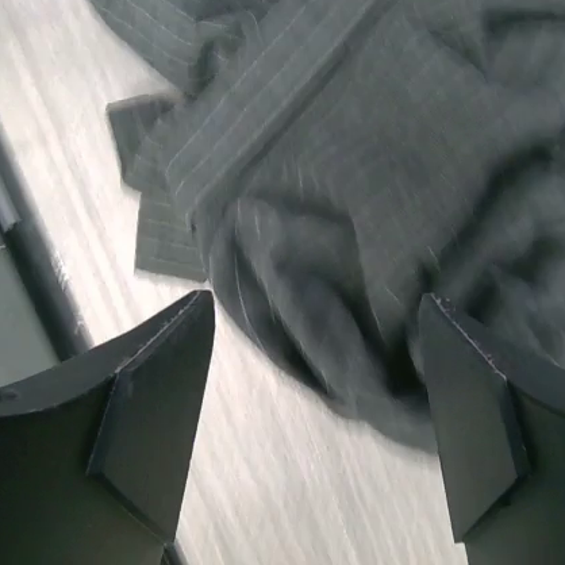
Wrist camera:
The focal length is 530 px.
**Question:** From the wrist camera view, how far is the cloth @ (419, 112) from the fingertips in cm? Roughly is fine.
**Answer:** About 11 cm.

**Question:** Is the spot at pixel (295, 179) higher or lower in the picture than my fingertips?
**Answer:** Higher.

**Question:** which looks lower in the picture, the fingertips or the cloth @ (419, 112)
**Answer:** The fingertips.

